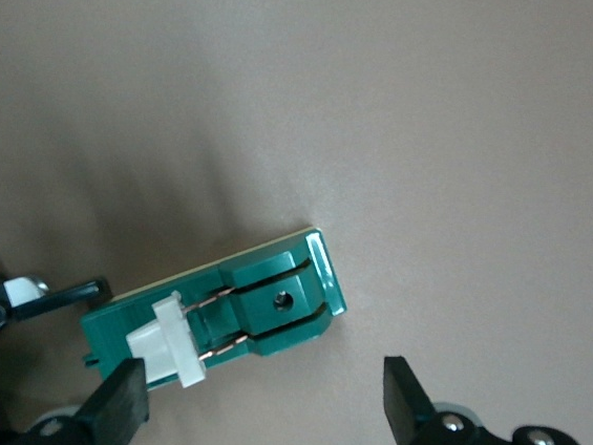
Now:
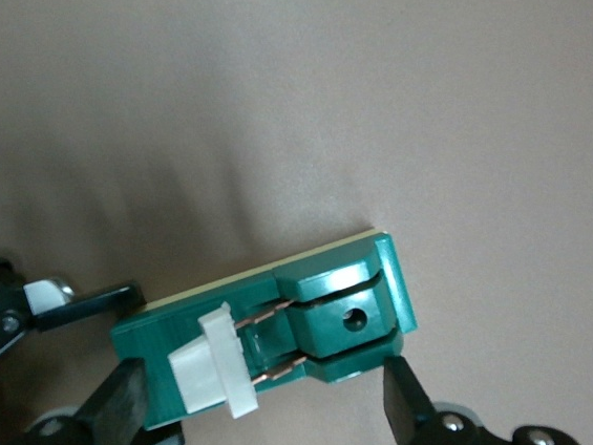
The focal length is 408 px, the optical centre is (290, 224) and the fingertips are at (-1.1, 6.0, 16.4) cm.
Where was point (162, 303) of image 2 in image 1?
[127, 295]
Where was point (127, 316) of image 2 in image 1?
[96, 306]
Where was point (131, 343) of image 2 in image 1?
[98, 328]
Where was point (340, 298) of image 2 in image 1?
[270, 284]
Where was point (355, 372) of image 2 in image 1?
[285, 346]
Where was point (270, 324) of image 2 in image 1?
[215, 309]
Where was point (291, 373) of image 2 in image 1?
[233, 349]
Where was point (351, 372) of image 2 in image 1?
[281, 346]
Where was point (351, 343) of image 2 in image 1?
[280, 322]
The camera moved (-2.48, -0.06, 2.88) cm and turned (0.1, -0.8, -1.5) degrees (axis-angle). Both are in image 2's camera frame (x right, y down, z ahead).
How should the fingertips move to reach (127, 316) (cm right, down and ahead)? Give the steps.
Same point in image 1: (96, 306)
Lens distortion: small
With the camera's turn undone = (96, 306) rotated by (-0.1, 0.8, 1.5) degrees = (101, 301)
Parallax in x = 101 - 127 = -26 px
Pixels from centre = 101 - 290 = -189 px
Depth = (focal length * move right - pixels from centre * move ahead) / parallax = (408 * (-2.48) - (-189) * 2.88) / (-26) = (-1011.84 - (-544.32)) / (-26) = -467.52 / (-26) = 18.0 cm
Right of the camera = (x - centre x) * depth / focal length = (127 - 290) * 18.0 / 408 = -7.2 cm
Down from the camera = (y - centre y) * depth / focal length = (316 - 224) * 18.0 / 408 = 4.1 cm
Offset = (right, down, depth) - fingertips = (-7.2, 4.1, 18.0) - (-1.1, 6.0, 16.4) = (-6.1, -1.9, 1.6) cm
Between the fingers? no
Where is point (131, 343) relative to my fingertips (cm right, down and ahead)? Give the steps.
Same point in image 1: (98, 328)
Lens distortion: small
With the camera's turn undone = (98, 328) rotated by (-0.1, 0.8, 1.5) degrees = (102, 323)
Parallax in x = 102 - 131 = -29 px
Pixels from centre = 102 - 290 = -188 px
Depth = (focal length * move right - pixels from centre * move ahead) / parallax = (408 * (-2.48) - (-188) * 2.88) / (-29) = (-1011.84 - (-541.44)) / (-29) = -470.4 / (-29) = 16.2 cm
Right of the camera = (x - centre x) * depth / focal length = (131 - 290) * 16.2 / 408 = -6.3 cm
Down from the camera = (y - centre y) * depth / focal length = (343 - 224) * 16.2 / 408 = 4.7 cm
Offset = (right, down, depth) - fingertips = (-6.3, 4.7, 16.2) - (-1.1, 6.0, 16.4) = (-5.2, -1.3, -0.2) cm
Between the fingers? no
